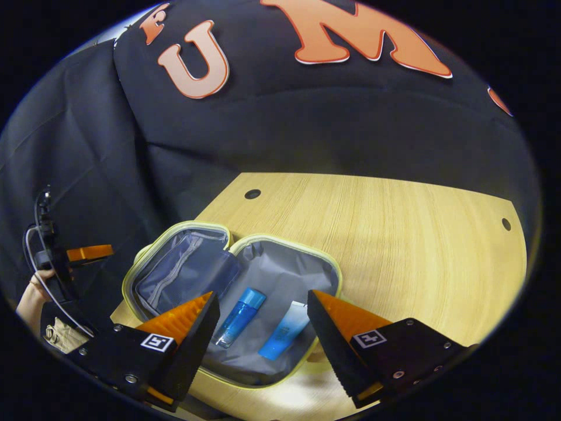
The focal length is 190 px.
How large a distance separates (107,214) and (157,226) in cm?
26.9

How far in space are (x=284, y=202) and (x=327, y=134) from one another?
0.249 metres

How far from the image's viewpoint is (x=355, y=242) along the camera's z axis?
0.380 metres

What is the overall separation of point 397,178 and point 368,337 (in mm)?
530

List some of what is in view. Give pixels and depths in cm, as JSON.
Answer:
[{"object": "blue bottle", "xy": [240, 316], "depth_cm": 24.4}, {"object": "suitcase", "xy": [286, 269], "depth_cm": 33.6}, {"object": "wooden table", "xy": [379, 234], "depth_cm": 38.2}]

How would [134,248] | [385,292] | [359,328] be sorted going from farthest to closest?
[134,248] → [385,292] → [359,328]

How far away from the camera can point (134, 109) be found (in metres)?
0.522

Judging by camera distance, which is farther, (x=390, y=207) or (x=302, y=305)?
(x=390, y=207)

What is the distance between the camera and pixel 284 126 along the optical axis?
1.560 ft

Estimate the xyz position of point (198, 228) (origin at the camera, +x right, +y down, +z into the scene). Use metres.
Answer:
(-0.201, 0.050, 0.434)

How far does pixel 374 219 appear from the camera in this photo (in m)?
0.417

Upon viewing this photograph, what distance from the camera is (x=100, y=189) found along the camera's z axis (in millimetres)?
512

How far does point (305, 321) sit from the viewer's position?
0.770ft

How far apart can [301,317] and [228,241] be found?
21.1cm

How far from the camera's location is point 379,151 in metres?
0.426

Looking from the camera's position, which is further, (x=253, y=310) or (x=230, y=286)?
(x=230, y=286)

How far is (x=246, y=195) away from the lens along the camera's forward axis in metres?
0.625

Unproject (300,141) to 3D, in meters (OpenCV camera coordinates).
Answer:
(0.062, -0.222, 0.504)
